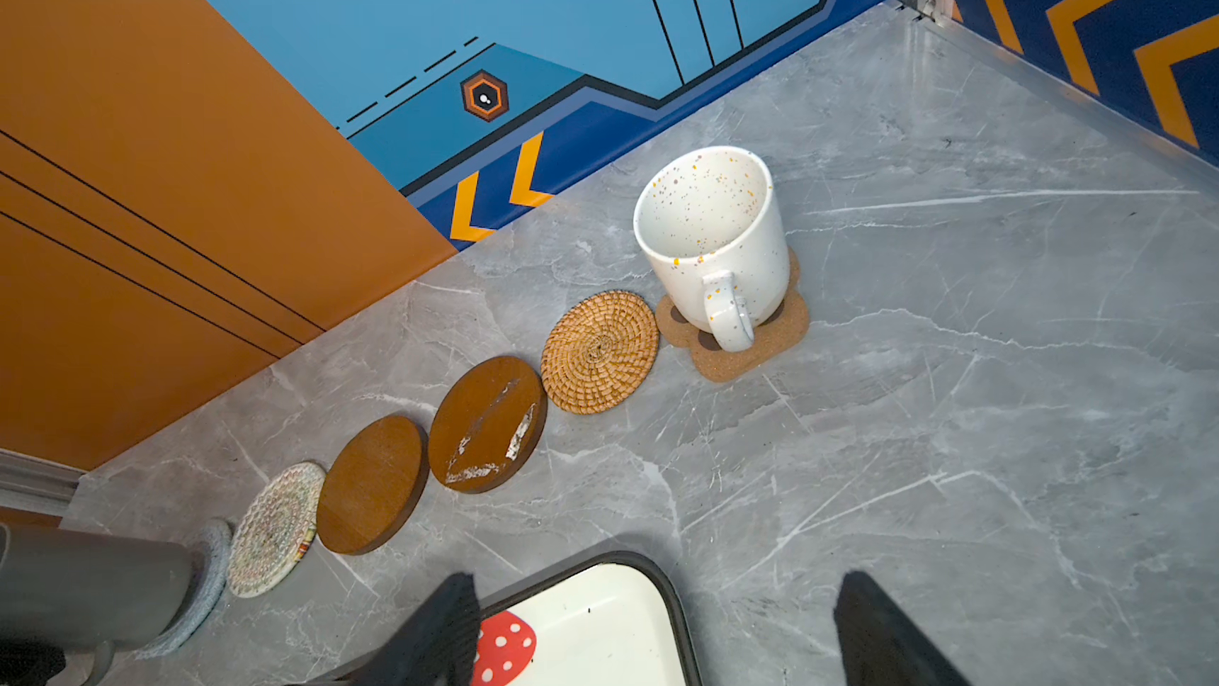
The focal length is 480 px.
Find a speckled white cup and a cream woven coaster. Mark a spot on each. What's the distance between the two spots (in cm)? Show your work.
Speckled white cup: pixel (705, 215), depth ≈ 35.6 cm
Cream woven coaster: pixel (602, 342), depth ≈ 39.7 cm
Gap across the image ≈ 12.2 cm
Depth gap = 39.7 - 35.6 = 4.1 cm
Distance = √(gap across the image² + depth gap²) = √(12.2² + 4.1²) = 12.9 cm
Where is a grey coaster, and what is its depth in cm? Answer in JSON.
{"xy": [210, 552], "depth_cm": 44.0}
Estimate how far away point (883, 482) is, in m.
0.273
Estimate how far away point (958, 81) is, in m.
0.404
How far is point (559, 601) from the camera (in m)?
0.296
